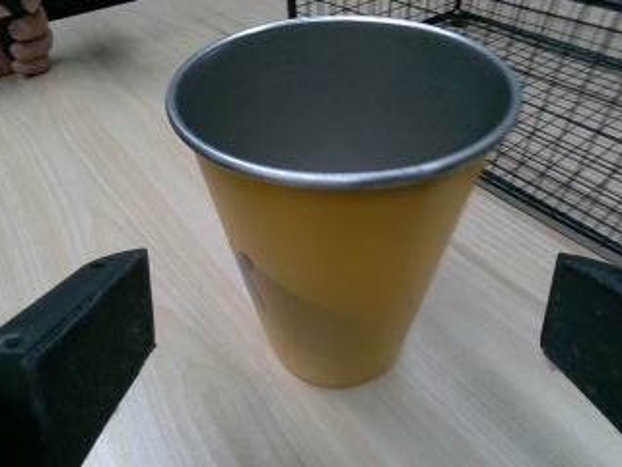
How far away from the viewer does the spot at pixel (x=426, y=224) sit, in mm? Its depth is about 96 millimeters.
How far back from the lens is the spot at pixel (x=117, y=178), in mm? About 263 millimeters.
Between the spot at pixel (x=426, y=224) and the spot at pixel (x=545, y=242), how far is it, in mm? Estimated: 153 millimeters.
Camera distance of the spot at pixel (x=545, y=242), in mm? That's 217 millimeters.
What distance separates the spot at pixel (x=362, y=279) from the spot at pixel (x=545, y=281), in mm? 135 millimeters or so.
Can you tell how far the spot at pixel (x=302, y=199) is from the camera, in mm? About 84 millimeters from the camera.
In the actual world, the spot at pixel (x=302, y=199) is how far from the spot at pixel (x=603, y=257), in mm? Roughly 193 millimeters.
